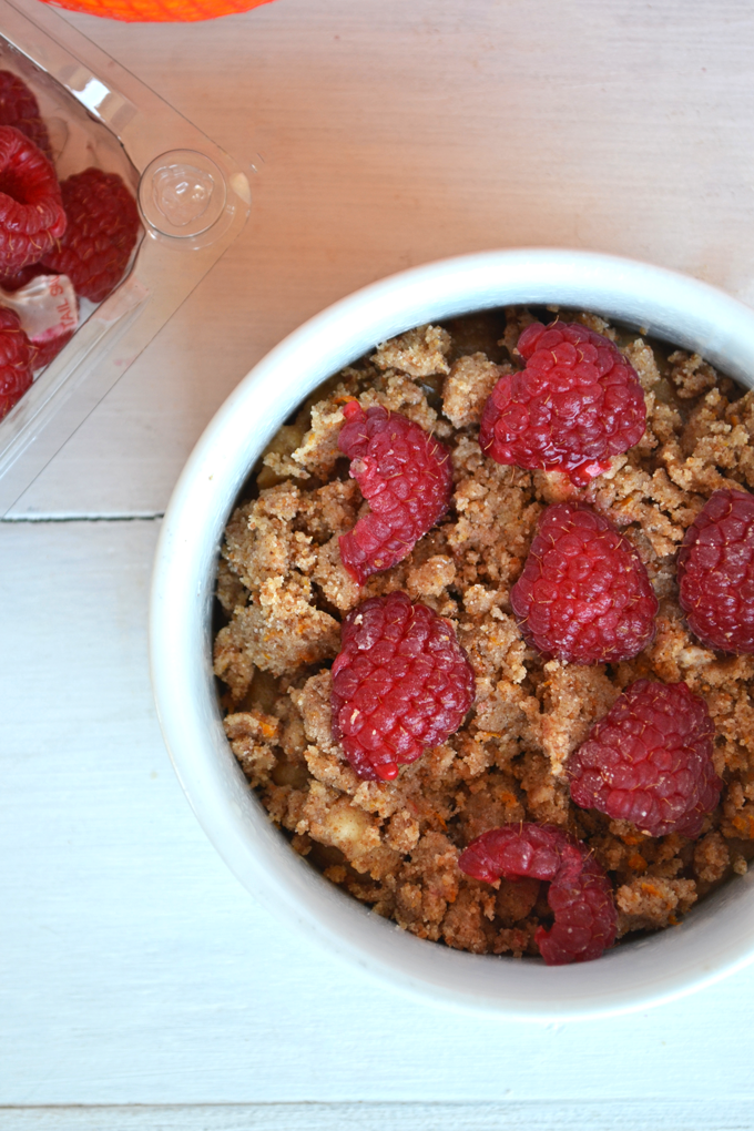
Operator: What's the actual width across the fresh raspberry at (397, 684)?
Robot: 1.8 cm
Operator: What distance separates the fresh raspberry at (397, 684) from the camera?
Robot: 15.9 cm
